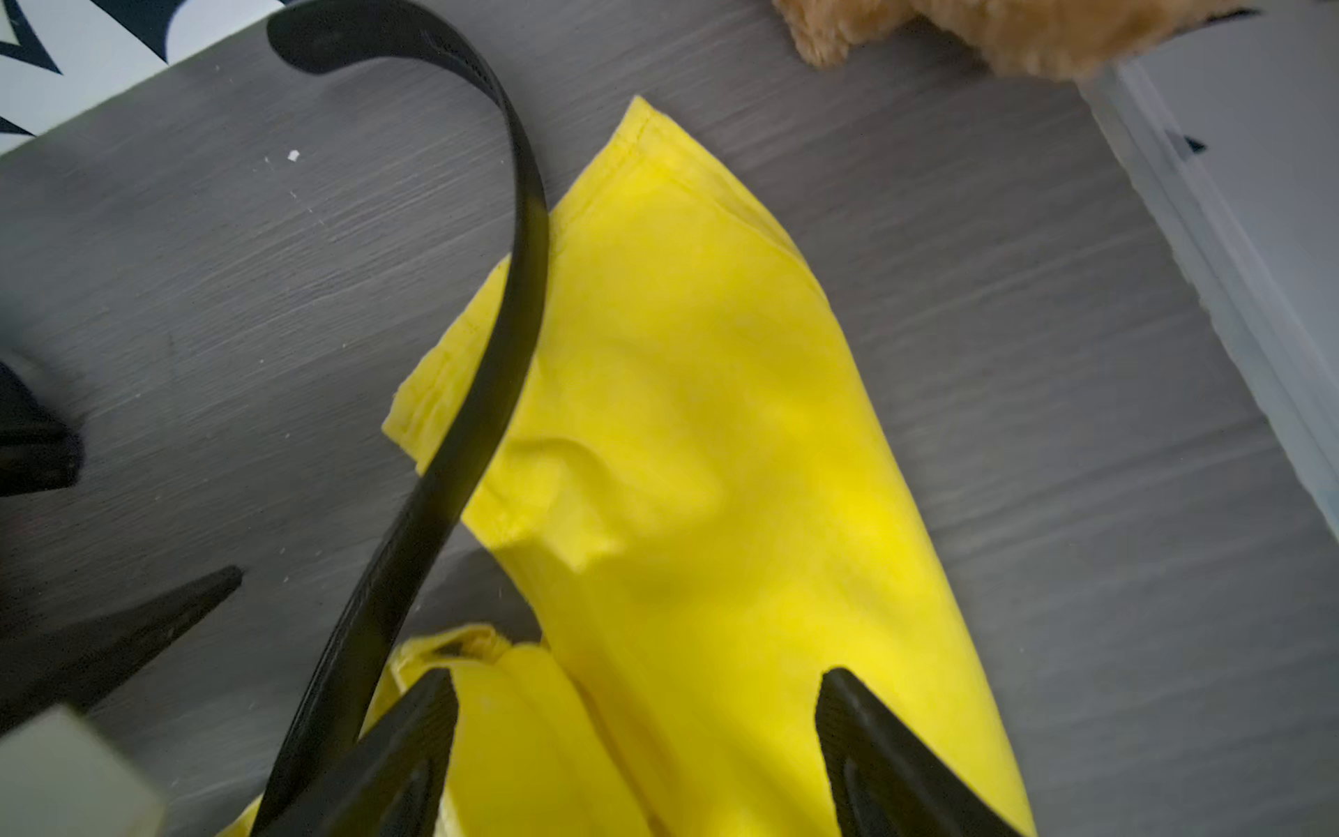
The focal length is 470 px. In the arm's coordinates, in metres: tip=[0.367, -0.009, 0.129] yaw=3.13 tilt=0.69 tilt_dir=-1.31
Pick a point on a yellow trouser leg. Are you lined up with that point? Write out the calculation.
Yellow trouser leg: at (690, 347)
Where the gripper would land if lowered vertically: (706, 601)
Error right in the image ≈ -0.005 m
Error up in the image ≈ 0.105 m
Image right, in the arm's axes = (cos(yaw), sin(yaw)) = (cos(3.13), sin(3.13)) = (-1.000, 0.012)
Image up, in the arm's axes = (-sin(yaw), cos(yaw)) = (-0.012, -1.000)
Move = error right × image right + error up × image up = -0.005 × (-1.000, 0.012) + 0.105 × (-0.012, -1.000) = (0.004, -0.105) m
Goal = tip + move = (0.367, -0.009) + (0.004, -0.105) = (0.371, -0.114) m
Length of the move = √(0.004² + (-0.105)²) = 0.105 m
Lined up (within 0.02 m)? 0.105 ≥ 0.02, so no
